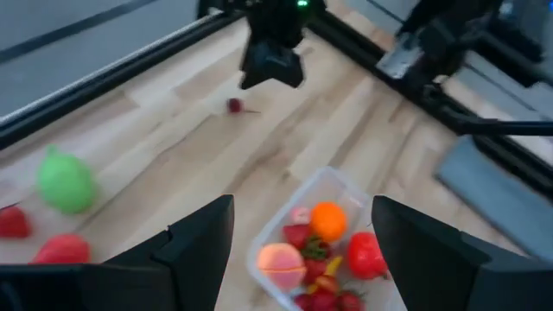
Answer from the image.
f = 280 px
How must the strawberry near column 14, row 224 translate in the camera frame (left/right, up/down, forward/back) to arrive where the red round fruit near column 367, row 264 is? 37 cm right, then 6 cm down, then 5 cm forward
Is the orange ball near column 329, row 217 too far for the gripper's fingertips, given they can travel 30 cm at most? True or false? false
